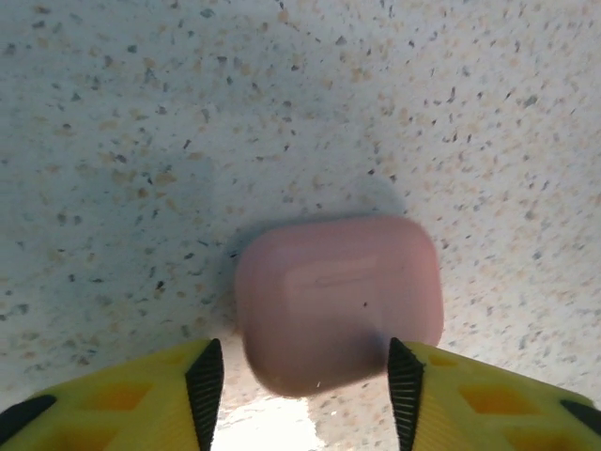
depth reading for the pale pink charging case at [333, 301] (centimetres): 9.3
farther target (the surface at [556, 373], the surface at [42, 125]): surface at [556, 373]
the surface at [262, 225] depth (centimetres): 10.5
